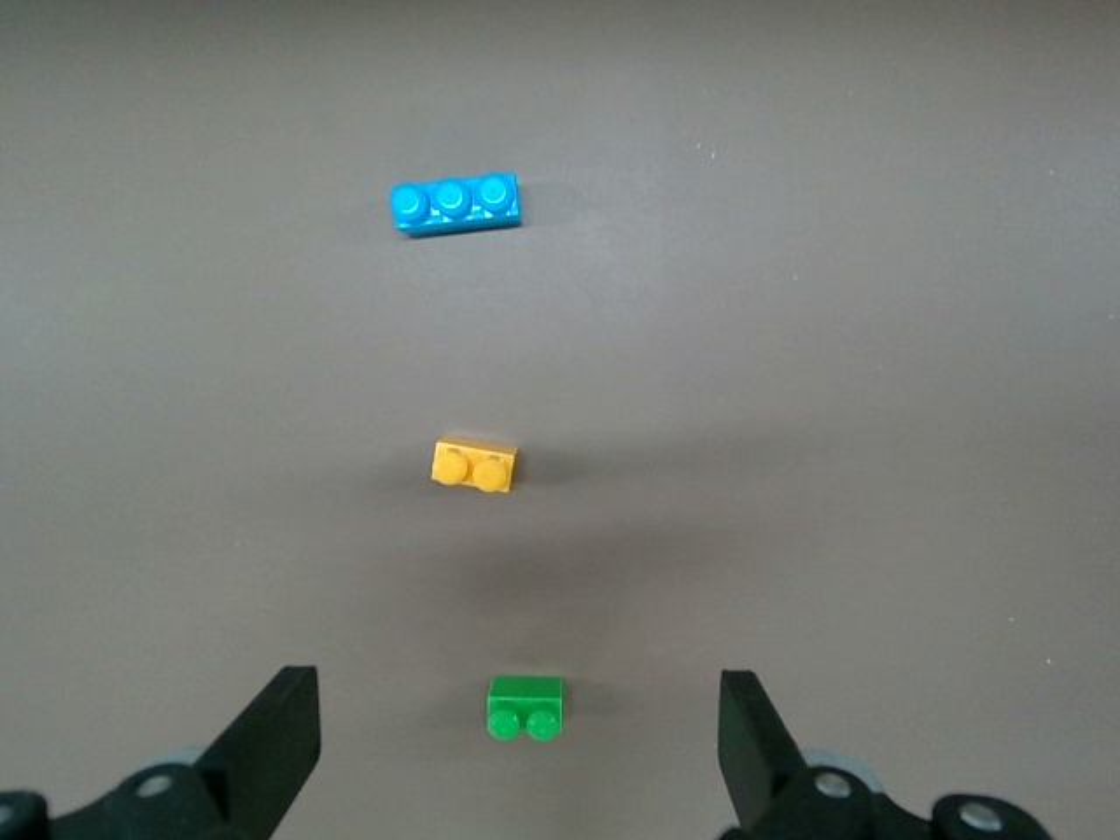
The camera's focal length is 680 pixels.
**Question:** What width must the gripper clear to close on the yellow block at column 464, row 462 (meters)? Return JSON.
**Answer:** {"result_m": 0.035}

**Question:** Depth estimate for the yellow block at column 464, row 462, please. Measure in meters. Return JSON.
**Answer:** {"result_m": 0.529}

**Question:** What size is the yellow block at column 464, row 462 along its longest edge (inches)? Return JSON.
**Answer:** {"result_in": 2.4}

